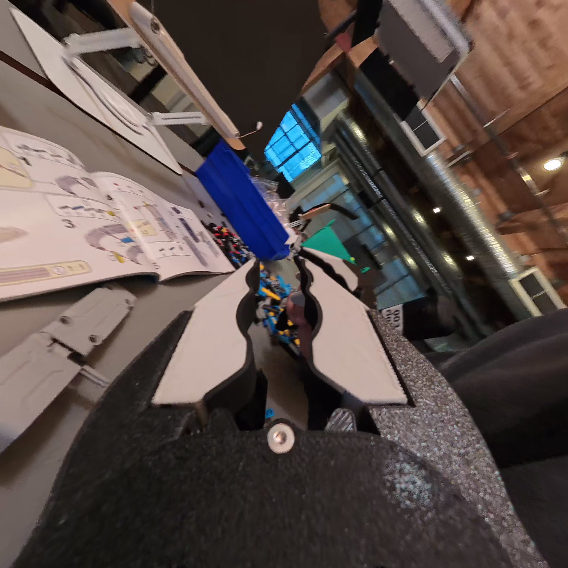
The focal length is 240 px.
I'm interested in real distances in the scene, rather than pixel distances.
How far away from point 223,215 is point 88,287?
44.3 centimetres

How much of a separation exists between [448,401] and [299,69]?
65.8 centimetres

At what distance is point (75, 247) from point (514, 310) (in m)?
4.825

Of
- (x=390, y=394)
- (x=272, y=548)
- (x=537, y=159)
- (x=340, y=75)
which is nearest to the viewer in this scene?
(x=272, y=548)

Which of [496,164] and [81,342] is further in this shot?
[496,164]

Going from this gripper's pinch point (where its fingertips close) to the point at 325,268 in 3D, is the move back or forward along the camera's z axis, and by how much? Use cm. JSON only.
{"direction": "forward", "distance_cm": 8.9}

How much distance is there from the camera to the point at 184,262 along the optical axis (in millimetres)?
264

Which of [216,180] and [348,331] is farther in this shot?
[216,180]

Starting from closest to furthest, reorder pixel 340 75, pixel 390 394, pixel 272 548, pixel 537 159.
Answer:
pixel 272 548
pixel 390 394
pixel 537 159
pixel 340 75

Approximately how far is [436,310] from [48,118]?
1.439ft

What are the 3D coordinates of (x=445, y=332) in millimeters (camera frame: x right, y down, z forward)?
(164, 49, 243)

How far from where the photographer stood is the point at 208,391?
64 mm

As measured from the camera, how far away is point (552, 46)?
2089 mm

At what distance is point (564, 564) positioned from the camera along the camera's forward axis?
0.496ft

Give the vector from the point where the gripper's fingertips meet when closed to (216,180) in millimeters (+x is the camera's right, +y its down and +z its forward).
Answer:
(-161, -234, 419)

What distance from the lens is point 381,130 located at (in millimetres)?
4877

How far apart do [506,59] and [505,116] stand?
60.7cm

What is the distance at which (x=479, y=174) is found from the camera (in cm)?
362.5

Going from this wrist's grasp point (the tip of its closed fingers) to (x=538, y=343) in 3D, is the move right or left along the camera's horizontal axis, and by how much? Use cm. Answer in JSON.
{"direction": "right", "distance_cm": 27.1}

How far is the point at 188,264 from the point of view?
0.880 feet

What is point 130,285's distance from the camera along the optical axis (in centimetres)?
19.8

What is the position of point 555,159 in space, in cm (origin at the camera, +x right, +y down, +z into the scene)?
(269.7, -123.6, 236.8)

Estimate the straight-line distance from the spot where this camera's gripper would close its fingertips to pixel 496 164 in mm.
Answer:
4605

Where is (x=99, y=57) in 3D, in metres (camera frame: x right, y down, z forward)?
(-2.044, -2.502, 2.636)

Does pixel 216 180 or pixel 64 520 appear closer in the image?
pixel 64 520

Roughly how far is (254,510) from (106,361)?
0.147 meters

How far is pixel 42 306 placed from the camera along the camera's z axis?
0.442 ft
